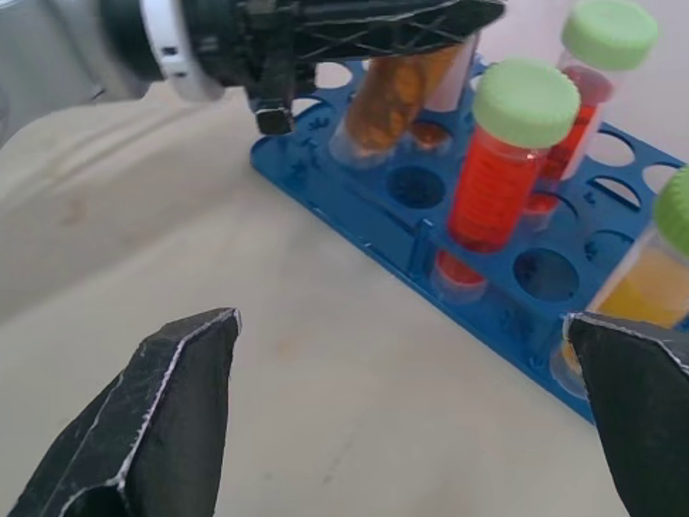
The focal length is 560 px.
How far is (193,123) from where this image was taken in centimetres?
33.8

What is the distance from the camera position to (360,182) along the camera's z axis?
26.8 cm

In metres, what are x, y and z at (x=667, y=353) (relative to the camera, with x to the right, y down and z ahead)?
(0.043, 0.013, 0.073)

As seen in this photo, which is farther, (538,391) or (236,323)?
(538,391)

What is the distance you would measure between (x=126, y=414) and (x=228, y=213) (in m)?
0.241

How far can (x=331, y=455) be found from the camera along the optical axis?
227 millimetres

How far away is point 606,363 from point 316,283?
19.8 cm

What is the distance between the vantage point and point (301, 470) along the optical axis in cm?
22.1

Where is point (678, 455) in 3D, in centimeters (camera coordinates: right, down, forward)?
(4.3, 2.5, 7.0)

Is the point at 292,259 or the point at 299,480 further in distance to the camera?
the point at 292,259

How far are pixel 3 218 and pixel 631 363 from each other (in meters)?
0.294

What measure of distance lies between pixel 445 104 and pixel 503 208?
90 mm

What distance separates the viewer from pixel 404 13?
19.3 centimetres

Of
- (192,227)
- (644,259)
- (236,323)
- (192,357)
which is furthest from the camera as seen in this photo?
(192,227)

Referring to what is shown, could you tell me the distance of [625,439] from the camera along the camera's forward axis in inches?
3.24

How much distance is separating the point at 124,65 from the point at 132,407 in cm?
17.9

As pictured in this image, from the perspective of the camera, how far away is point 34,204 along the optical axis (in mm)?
289

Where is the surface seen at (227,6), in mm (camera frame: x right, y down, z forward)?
(-39, -84, 187)

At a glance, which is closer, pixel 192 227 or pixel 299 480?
pixel 299 480

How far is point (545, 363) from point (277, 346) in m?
0.120

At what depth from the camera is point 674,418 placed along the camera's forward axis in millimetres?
71

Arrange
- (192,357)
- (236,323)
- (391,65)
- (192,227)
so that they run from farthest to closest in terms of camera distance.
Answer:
(192,227) > (391,65) > (236,323) > (192,357)

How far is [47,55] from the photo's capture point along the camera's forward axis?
19.8 centimetres
